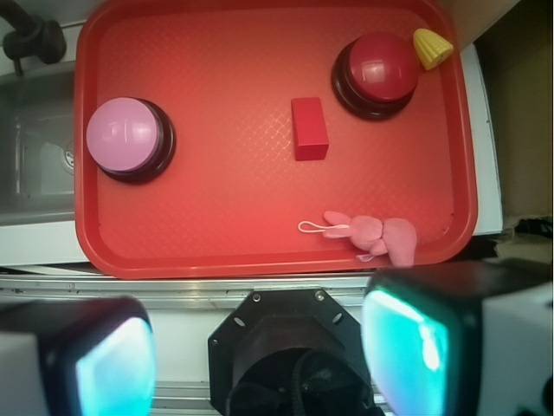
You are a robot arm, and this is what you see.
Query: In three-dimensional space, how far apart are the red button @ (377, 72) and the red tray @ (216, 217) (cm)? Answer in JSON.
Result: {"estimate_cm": 21.2}
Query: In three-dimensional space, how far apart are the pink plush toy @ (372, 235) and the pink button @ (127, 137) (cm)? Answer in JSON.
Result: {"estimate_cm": 24.5}
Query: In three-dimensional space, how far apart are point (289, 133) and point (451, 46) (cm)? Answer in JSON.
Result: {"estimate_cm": 19.2}
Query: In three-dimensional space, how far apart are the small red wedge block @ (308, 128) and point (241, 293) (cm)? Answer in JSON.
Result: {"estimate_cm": 17.5}
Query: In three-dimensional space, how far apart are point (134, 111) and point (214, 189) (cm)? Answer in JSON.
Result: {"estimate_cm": 10.5}
